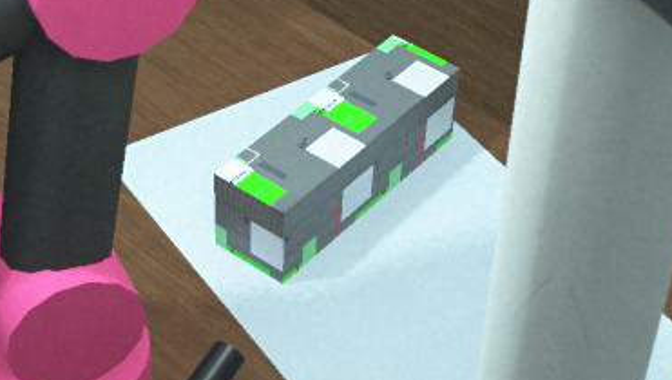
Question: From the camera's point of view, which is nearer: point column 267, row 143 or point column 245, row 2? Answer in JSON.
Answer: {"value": "point column 267, row 143"}

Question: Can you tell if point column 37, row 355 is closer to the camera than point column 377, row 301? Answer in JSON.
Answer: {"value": true}

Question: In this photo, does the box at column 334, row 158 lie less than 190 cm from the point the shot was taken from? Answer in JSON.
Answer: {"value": true}

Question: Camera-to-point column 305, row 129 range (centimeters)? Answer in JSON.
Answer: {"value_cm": 114}

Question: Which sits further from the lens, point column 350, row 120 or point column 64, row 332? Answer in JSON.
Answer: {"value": "point column 350, row 120"}

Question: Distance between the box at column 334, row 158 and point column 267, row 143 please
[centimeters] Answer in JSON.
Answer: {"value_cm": 5}

